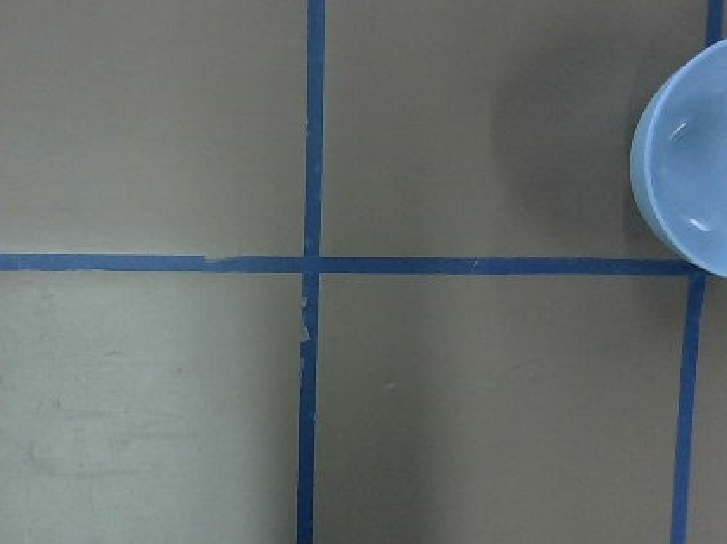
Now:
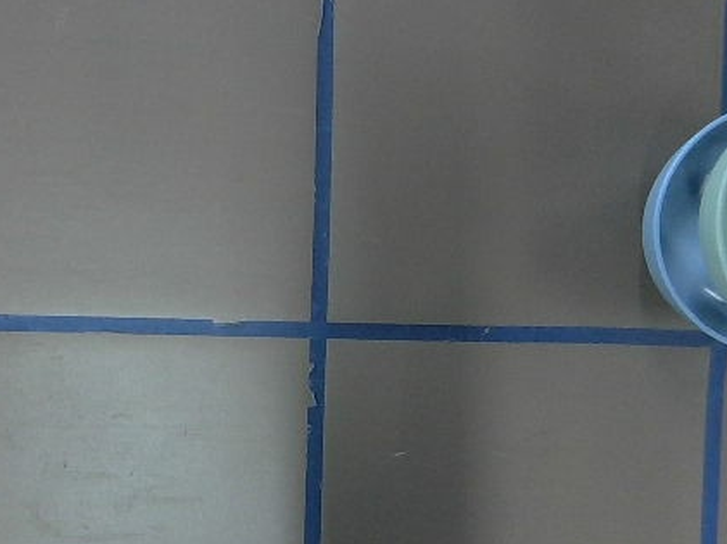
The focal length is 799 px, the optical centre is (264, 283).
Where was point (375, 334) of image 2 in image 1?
[367, 267]
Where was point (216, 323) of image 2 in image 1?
[209, 259]
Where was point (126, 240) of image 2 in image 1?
[115, 176]
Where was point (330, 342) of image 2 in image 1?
[323, 277]
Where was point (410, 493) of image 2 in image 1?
[401, 423]
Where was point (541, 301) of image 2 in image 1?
[530, 233]
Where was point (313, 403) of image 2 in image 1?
[306, 337]
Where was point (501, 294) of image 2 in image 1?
[491, 226]
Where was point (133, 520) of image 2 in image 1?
[129, 456]
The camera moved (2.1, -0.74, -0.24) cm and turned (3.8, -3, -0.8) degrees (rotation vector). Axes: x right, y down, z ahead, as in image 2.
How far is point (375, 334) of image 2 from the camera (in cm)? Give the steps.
Same point in image 1: (367, 267)
Lens distortion: small
Without the rotation = (367, 267) rotated by (-3.8, 3, 0.8) degrees = (410, 322)
Parallax in x = 410 - 375 = 35 px
Pixels from centre = 410 - 264 = 146 px
Depth = (focal length · move right - pixels from centre · move ahead) / parallax = (799 · 2.1 - 146 · (-0.24)) / 35 = (1677.9 - (-35.04)) / 35 = 1712.94 / 35 = 48.9 cm
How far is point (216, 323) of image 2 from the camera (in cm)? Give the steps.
Same point in image 1: (209, 259)
Lens distortion: small
Without the rotation = (209, 259) rotated by (-3.8, 3, 0.8) degrees = (251, 312)
Parallax in x = 251 - 216 = 35 px
Pixels from centre = 251 - 264 = -13 px
Depth = (focal length · move right - pixels from centre · move ahead) / parallax = (799 · 2.1 - (-13) · (-0.24)) / 35 = (1677.9 - 3.12) / 35 = 1674.78 / 35 = 47.9 cm
